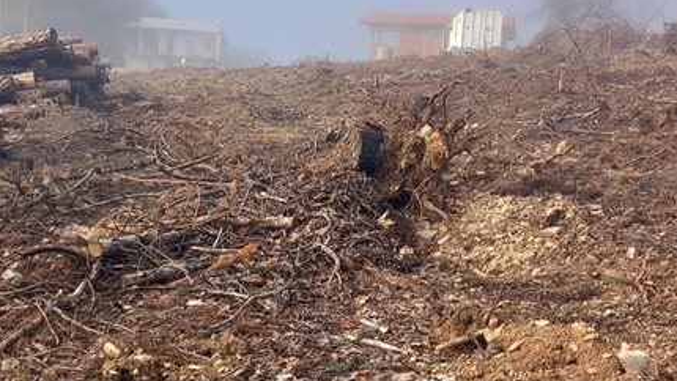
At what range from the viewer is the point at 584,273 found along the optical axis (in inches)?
212

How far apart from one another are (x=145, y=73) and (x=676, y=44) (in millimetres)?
14089

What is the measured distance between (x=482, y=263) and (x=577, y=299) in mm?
1038

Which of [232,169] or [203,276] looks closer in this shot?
[203,276]

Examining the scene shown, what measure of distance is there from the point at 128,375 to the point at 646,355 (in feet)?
7.89

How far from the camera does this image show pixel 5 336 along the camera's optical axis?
462 cm

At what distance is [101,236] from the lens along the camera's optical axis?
20.2 ft

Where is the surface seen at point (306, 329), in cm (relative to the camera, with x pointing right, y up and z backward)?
(-18, -78, -470)

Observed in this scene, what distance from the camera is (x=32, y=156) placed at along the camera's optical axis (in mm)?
9213

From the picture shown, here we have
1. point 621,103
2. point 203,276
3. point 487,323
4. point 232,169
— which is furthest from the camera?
point 621,103

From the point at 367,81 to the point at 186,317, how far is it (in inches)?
487

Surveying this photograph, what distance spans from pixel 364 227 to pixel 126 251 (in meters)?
1.79

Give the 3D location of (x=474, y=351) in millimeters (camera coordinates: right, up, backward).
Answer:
(689, -824, -4339)

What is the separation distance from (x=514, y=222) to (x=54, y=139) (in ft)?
19.4

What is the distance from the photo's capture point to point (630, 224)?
246 inches

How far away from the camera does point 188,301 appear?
16.8ft

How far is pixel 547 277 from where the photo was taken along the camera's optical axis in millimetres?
5400

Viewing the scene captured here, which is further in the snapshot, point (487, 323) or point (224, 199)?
point (224, 199)

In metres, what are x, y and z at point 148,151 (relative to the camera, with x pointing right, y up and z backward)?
(-2.16, 0.44, -9.36)

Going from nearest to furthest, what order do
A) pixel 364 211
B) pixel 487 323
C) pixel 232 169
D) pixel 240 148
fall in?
pixel 487 323
pixel 364 211
pixel 232 169
pixel 240 148

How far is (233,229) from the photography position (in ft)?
20.4

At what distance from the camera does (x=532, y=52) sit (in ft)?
66.9

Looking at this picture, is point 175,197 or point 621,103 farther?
point 621,103
